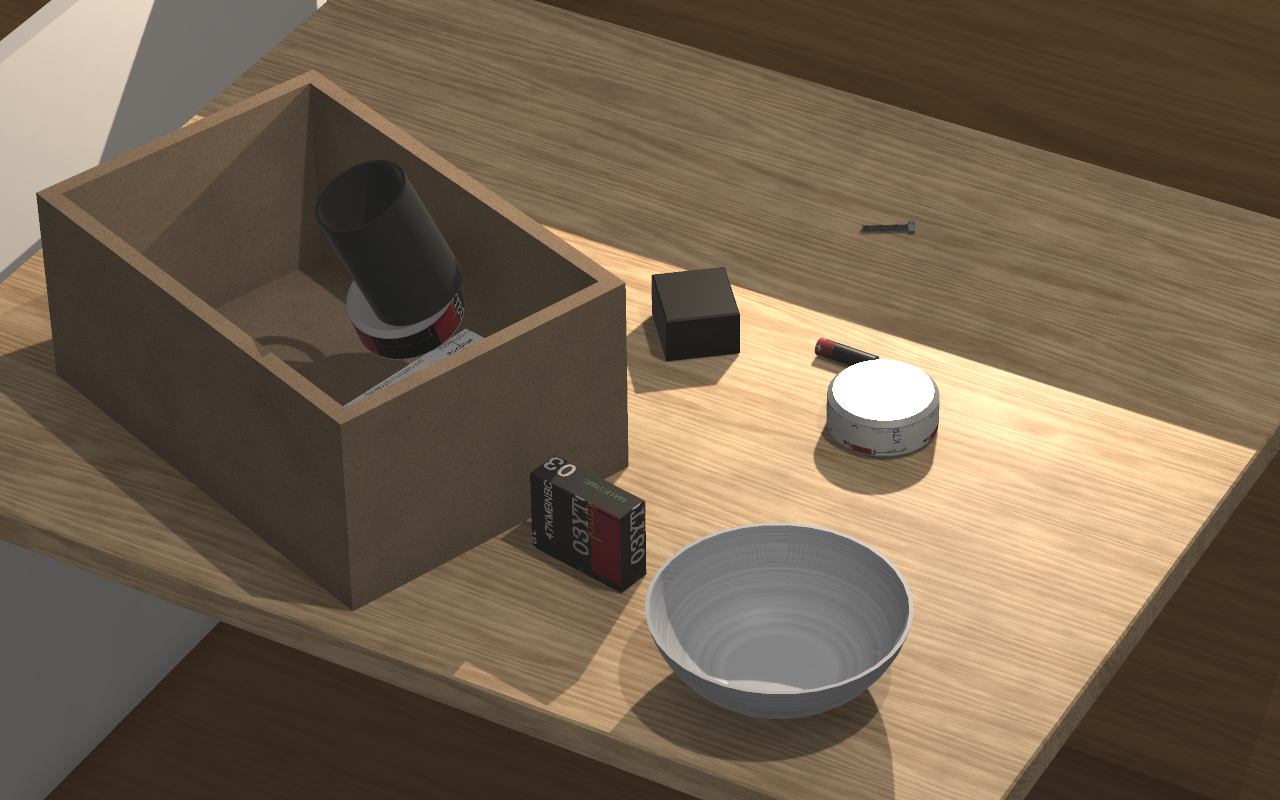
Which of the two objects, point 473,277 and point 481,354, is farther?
point 473,277

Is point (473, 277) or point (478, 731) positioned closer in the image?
point (473, 277)

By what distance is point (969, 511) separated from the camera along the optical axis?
10.805 ft

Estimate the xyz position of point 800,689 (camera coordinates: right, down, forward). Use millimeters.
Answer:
(113, 204, 3129)

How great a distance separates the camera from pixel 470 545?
3262 millimetres

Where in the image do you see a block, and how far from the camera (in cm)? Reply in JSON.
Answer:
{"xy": [695, 314], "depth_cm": 342.8}

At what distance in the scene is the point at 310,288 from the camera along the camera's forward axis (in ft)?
11.563

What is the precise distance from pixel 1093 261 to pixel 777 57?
1.229 feet

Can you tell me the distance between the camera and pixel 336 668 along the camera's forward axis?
413.5cm

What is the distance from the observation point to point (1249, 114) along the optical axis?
3.550 m

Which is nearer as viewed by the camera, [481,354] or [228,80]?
[481,354]

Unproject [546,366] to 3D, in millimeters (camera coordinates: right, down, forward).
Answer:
(-68, -24, 3224)

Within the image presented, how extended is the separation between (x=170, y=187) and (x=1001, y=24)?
0.705m

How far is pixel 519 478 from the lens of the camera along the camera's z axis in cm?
326.3

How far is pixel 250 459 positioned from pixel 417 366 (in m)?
0.156

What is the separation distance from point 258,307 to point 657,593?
1.731 feet

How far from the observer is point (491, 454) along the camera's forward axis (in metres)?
3.229

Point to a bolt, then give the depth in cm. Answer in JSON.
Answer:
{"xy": [891, 227], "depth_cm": 357.7}

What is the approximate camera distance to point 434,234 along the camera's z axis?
10.736ft
